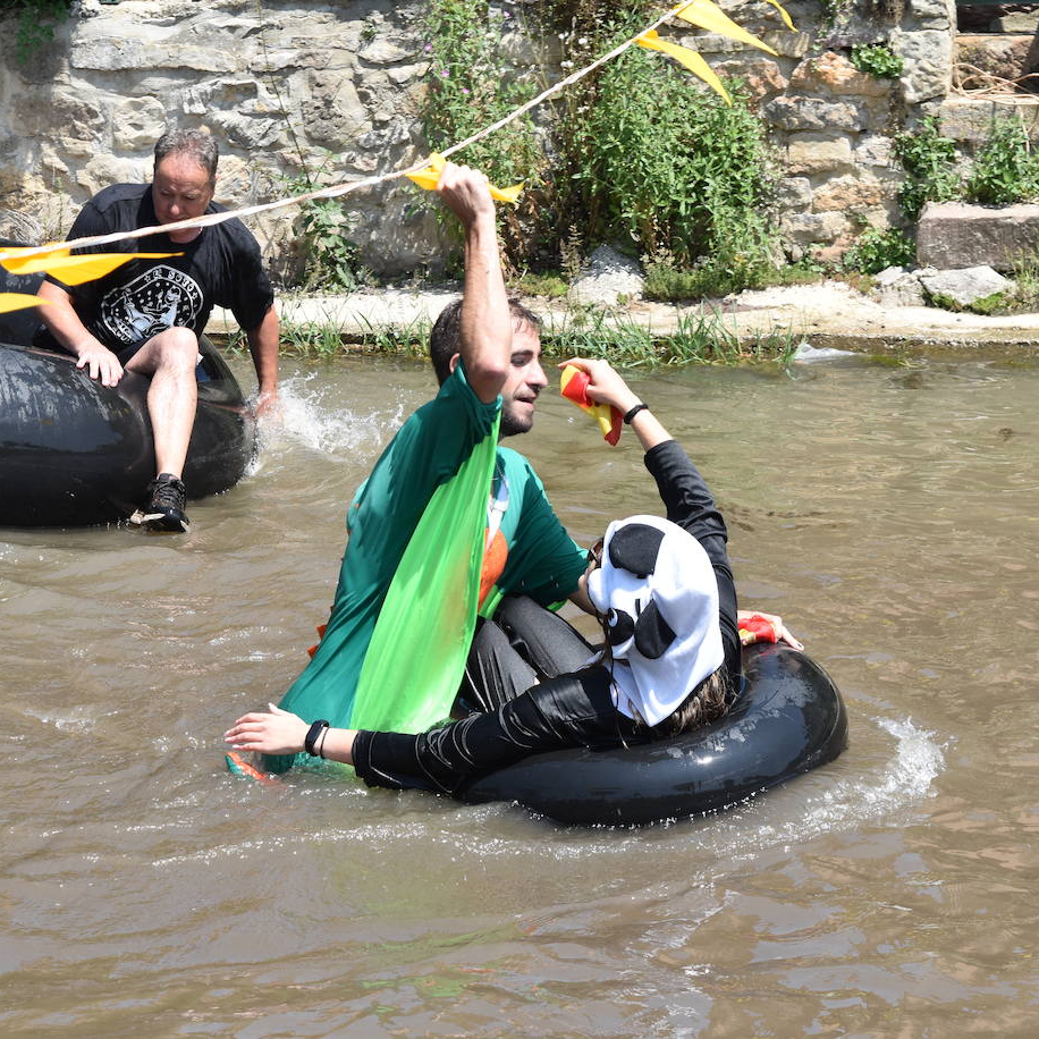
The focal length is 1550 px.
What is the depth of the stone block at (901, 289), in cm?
861.7
